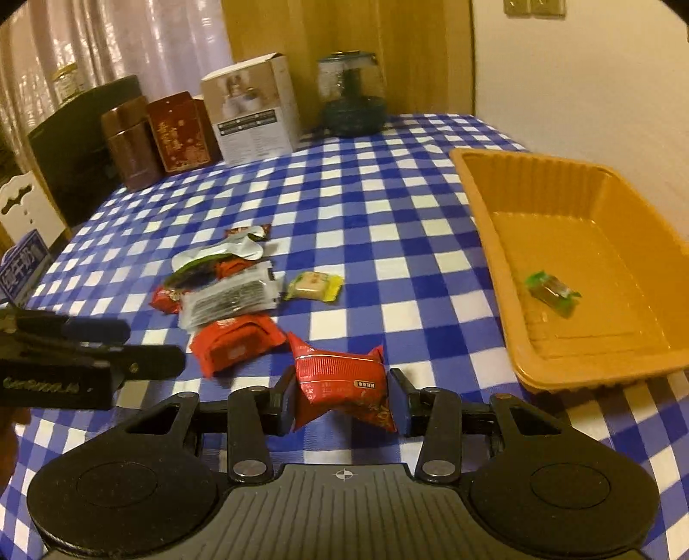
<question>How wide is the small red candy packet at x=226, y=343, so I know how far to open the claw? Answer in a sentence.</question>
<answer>The span of the small red candy packet at x=226, y=343 from edge to edge is 3.3 cm.</answer>
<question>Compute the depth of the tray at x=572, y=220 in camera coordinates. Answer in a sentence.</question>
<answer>Seen from the camera, the tray at x=572, y=220 lies at a depth of 29.5 cm.</answer>
